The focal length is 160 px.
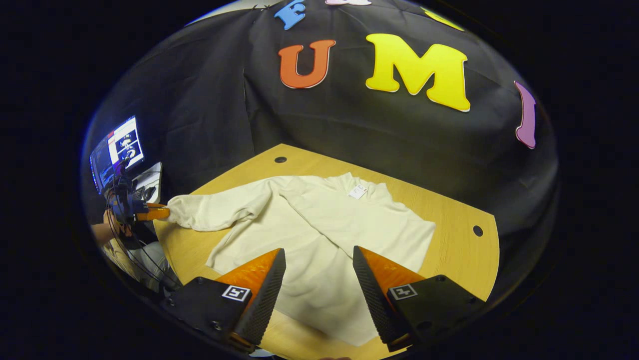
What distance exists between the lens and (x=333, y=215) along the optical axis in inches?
15.92

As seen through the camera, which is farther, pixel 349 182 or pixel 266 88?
pixel 266 88

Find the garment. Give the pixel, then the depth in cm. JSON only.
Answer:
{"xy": [319, 235], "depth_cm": 34.5}

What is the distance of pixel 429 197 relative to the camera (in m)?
0.474

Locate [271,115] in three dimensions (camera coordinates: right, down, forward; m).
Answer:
(-0.260, -0.417, 0.765)

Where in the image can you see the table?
(459,250)

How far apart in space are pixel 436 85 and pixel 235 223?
73.1 cm

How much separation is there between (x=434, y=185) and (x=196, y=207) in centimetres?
82.6

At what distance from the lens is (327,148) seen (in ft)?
2.278

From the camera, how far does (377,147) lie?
555 millimetres

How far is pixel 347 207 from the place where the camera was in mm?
428

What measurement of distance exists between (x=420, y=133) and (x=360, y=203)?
0.325 m

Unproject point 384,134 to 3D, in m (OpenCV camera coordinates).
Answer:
(0.225, -0.199, 0.508)

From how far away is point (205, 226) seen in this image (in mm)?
346

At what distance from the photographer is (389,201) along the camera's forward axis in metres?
0.442

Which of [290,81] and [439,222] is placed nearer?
[439,222]

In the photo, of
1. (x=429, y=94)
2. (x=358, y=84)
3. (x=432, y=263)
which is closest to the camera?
(x=432, y=263)

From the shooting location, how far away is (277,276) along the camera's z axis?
0.345ft

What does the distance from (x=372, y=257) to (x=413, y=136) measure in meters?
0.491
